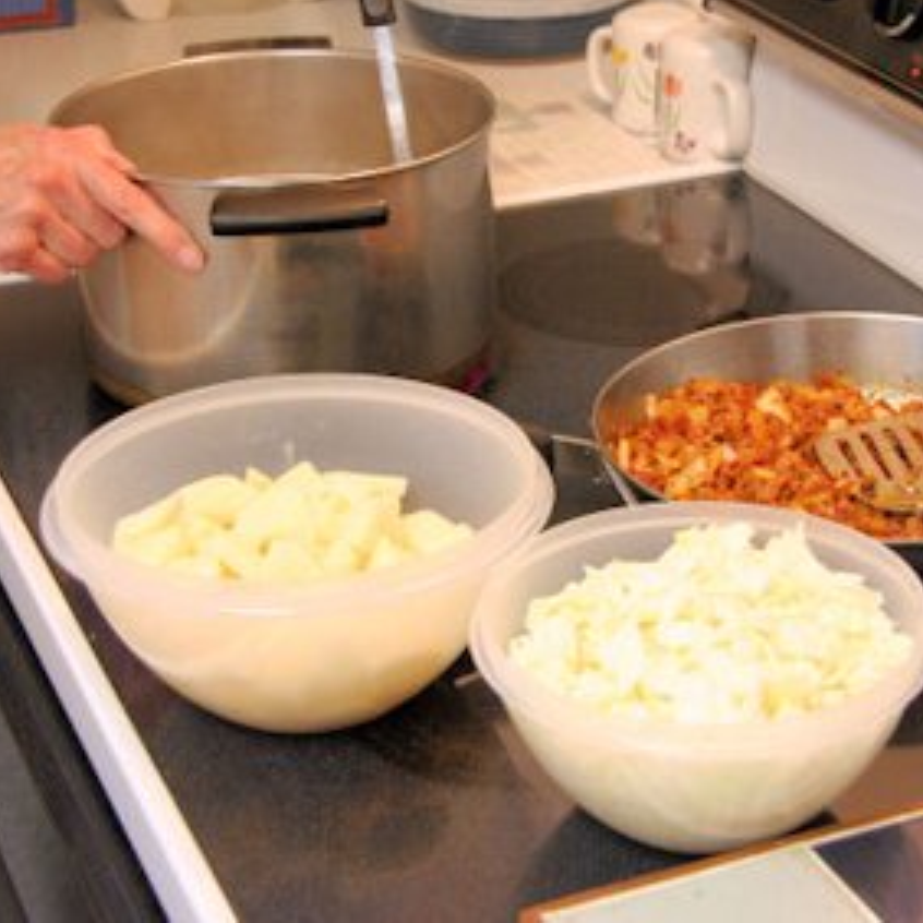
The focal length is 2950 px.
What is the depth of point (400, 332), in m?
1.70
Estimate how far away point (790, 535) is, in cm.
141.8
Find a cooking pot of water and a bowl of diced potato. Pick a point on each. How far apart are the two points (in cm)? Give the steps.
Cooking pot of water: at (296, 224), depth ≈ 160.0 cm
Bowl of diced potato: at (296, 538), depth ≈ 145.0 cm
Difference in the image plane ≈ 16.3 cm
Depth difference = 160.0 - 145.0 = 15.0 cm
Total distance = √(difference in the image plane² + depth difference²) = √(16.3² + 15.0²) = 22.2 cm
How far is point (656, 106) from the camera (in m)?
2.14
